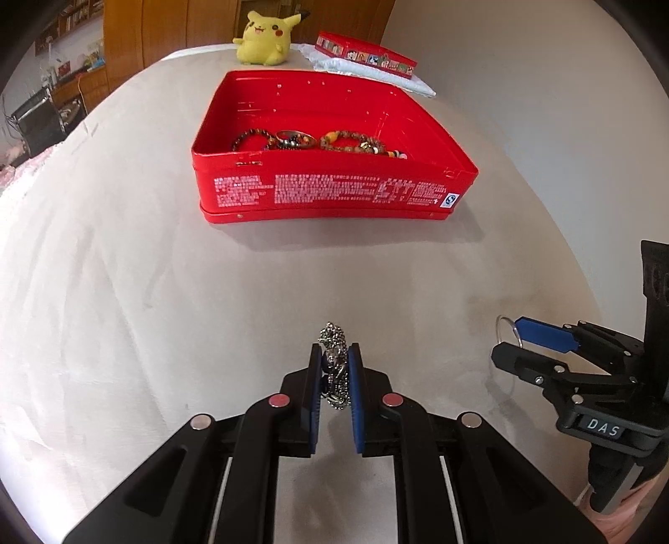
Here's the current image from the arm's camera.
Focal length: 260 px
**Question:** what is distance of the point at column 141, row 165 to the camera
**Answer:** approx. 20.5 centimetres

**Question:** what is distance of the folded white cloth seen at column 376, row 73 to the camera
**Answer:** approx. 47.9 centimetres

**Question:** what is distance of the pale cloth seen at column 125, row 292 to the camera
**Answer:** approx. 14.5 centimetres

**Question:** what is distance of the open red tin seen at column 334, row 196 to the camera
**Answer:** approx. 19.6 centimetres

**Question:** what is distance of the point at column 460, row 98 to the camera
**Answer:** approx. 102.9 centimetres

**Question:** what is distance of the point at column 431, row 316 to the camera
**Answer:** approx. 19.2 centimetres

